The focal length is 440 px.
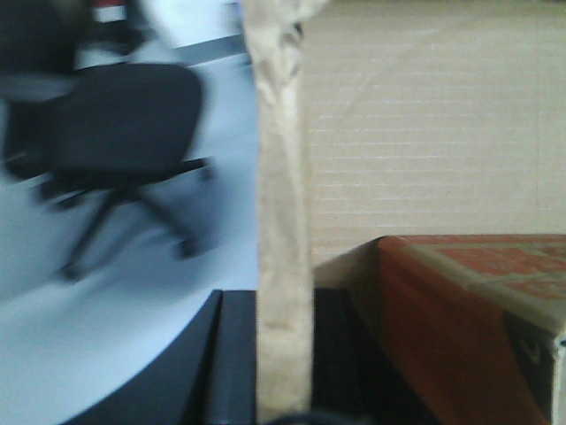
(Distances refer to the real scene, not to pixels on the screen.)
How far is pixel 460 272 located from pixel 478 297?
0.028m

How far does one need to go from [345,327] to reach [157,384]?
0.039 metres

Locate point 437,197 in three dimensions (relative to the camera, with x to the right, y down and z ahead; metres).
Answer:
(0.097, 0.003, 0.258)

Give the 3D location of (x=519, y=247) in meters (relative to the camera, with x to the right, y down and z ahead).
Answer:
(0.124, 0.027, 0.221)

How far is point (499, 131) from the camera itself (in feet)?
0.842

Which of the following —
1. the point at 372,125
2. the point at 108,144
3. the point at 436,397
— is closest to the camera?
the point at 436,397

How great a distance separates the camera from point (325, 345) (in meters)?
0.084

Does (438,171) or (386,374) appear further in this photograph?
(438,171)

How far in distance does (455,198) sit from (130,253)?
1051mm

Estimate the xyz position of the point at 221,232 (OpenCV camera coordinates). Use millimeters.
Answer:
(-144, 110, 1226)

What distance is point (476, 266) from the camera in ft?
0.571

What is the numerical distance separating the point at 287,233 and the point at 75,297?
1.177 m

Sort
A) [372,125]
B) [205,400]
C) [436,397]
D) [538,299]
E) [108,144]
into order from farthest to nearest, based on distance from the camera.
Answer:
[108,144] > [372,125] > [436,397] > [538,299] > [205,400]

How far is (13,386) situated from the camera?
3.334 ft

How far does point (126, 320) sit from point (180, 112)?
0.528 meters

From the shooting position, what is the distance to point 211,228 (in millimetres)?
1233

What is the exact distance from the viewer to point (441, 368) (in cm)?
19.1

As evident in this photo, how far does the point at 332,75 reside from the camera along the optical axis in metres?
0.253

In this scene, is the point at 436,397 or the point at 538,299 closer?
the point at 538,299

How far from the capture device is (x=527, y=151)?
10.31 inches

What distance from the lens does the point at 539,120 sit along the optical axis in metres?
0.262

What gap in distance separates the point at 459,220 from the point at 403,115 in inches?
2.66
